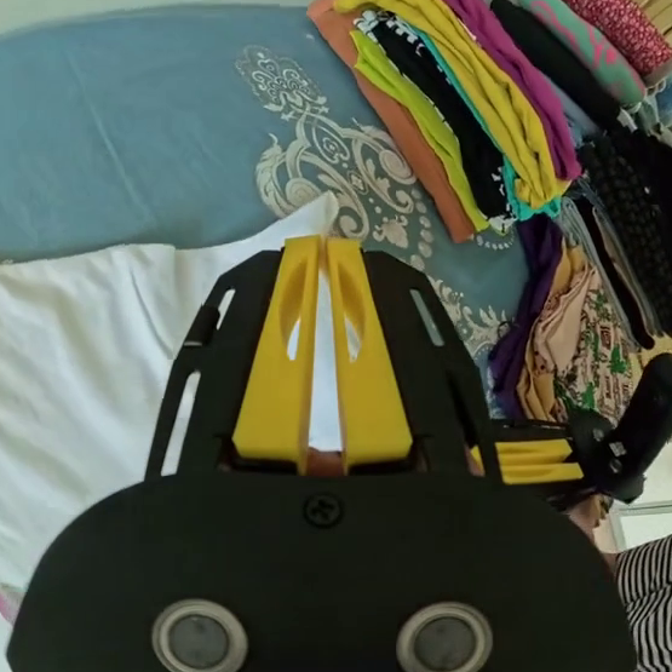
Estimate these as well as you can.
more distant: the surface at (483, 126) or the surface at (115, 130) = the surface at (483, 126)
the surface at (181, 250) distance from viewpoint = 27.9 cm
nearer to lens (the surface at (55, 82) / the surface at (390, 188)) = the surface at (55, 82)
camera depth of the surface at (336, 12) = 36.5 cm
depth to the surface at (271, 102) = 35.9 cm
